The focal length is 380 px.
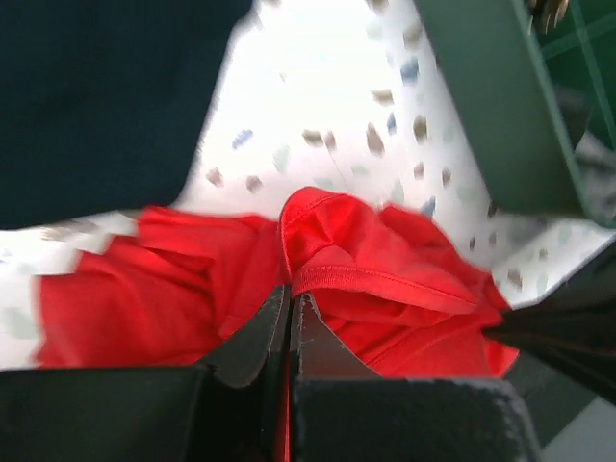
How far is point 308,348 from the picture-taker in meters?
0.08

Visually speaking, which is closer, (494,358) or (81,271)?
(81,271)

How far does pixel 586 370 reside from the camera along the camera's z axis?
19.4 cm

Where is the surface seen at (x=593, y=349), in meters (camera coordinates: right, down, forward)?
(0.117, 0.048, 0.155)

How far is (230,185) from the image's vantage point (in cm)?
23.9

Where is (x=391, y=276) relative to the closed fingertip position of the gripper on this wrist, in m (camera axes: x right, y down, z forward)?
(0.042, -0.006, 0.018)

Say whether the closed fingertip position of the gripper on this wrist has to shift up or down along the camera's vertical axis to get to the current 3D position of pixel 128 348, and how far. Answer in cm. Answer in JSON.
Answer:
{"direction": "down", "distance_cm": 3.0}

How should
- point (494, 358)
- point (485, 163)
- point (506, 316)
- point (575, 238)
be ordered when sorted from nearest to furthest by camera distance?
point (506, 316), point (494, 358), point (485, 163), point (575, 238)

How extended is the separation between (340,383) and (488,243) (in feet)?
1.00

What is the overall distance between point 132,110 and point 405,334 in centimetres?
19.3

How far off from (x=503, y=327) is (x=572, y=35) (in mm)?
190

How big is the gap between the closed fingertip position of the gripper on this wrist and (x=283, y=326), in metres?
0.05

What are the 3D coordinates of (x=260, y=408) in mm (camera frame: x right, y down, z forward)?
(-8, 25, 54)

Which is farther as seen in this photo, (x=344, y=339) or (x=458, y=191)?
(x=458, y=191)

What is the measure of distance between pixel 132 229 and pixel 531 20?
0.907 feet

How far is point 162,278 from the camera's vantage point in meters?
0.20

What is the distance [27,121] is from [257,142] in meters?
0.12

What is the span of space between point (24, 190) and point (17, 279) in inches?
2.32

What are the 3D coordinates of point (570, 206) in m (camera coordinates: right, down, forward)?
(0.159, -0.017, 0.231)

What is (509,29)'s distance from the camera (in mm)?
210

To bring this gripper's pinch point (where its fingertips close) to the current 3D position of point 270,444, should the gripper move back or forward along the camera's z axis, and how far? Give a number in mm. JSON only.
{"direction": "back", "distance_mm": 84}

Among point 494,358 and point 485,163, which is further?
point 485,163

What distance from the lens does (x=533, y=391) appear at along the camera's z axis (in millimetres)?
319

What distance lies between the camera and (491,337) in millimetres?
229

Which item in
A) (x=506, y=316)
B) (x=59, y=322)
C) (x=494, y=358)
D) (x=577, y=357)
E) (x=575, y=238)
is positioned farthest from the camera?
(x=575, y=238)

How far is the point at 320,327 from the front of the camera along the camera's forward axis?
0.10m

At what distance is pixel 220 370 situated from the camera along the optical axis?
0.07 metres
